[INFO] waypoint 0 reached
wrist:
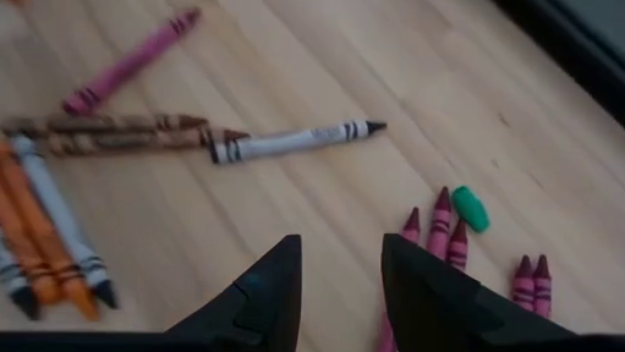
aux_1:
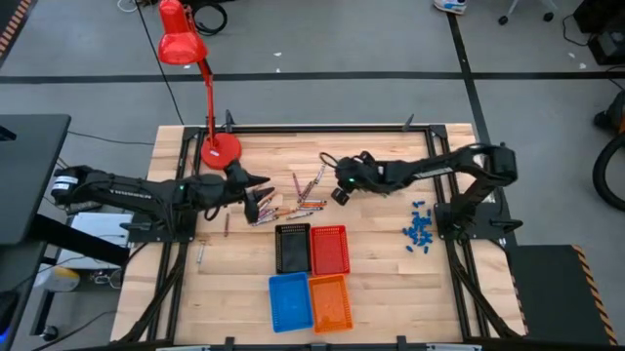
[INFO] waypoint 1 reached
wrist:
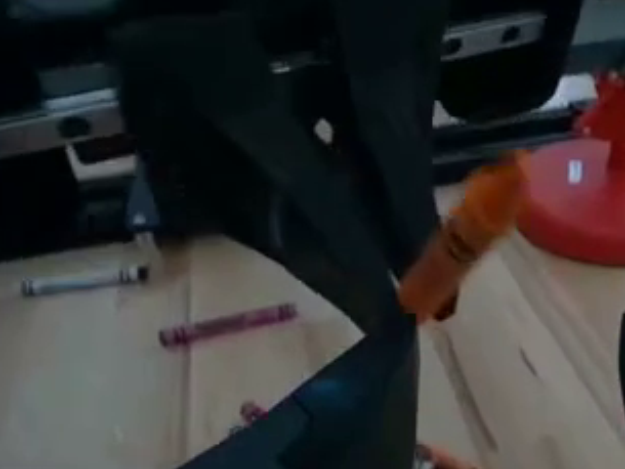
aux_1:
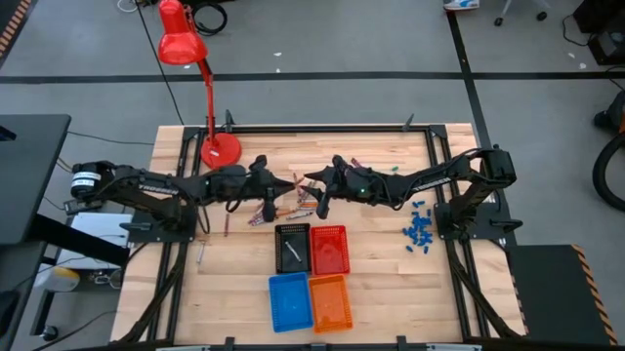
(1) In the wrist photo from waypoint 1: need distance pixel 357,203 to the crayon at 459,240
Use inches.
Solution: 1.7 in.
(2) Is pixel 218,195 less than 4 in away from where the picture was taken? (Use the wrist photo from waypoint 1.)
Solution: No.
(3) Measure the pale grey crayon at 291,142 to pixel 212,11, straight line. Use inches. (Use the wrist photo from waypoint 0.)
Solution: 3.7 in.
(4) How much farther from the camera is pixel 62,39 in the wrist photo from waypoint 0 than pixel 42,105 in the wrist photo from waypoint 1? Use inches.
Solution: 1.4 in.
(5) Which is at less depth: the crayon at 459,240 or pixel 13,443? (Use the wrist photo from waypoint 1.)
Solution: The crayon at 459,240.
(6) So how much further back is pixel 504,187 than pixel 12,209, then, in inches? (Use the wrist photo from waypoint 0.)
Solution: 2.0 in.
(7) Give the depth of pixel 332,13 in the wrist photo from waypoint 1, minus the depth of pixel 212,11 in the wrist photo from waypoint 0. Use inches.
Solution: -2.7 in.
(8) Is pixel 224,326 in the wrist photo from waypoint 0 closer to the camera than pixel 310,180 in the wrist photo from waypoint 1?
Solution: Yes.
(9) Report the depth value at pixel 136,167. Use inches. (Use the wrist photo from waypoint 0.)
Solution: 7.3 in.
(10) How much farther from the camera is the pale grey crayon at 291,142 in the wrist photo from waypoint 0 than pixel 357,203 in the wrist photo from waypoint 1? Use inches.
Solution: 2.4 in.
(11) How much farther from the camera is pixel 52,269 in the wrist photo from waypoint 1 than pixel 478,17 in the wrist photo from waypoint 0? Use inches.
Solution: 9.6 in.
